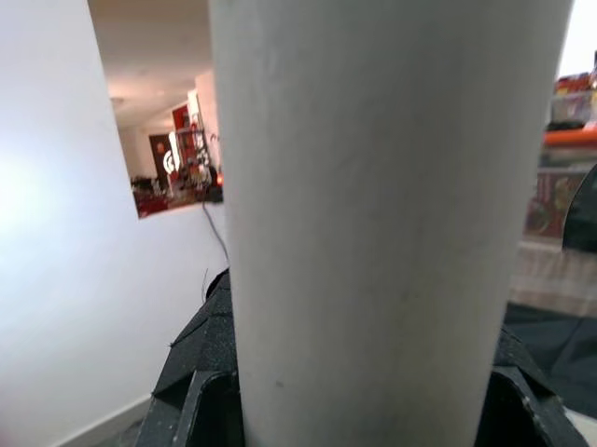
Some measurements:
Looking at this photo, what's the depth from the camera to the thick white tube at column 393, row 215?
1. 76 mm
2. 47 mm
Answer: 2
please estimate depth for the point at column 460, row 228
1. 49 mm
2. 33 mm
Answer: 1
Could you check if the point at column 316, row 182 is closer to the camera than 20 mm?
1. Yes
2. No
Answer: 2
